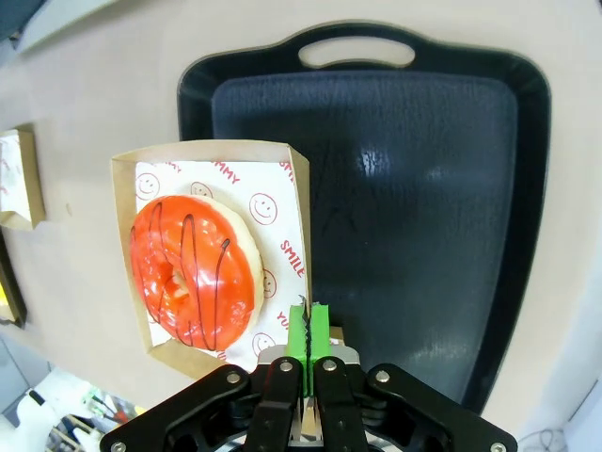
### Which one is less deep in the scene, the spot at pixel (413, 264) or the spot at pixel (499, 56)?
The spot at pixel (499, 56) is in front.

### Let me know the depth of the spot at pixel (551, 43). A rough figure will do.
Estimated at 0.19 meters.

### Distance from the spot at pixel (102, 44) to the spot at pixel (563, 152)? A rough figure will do.
I get 0.45 meters.

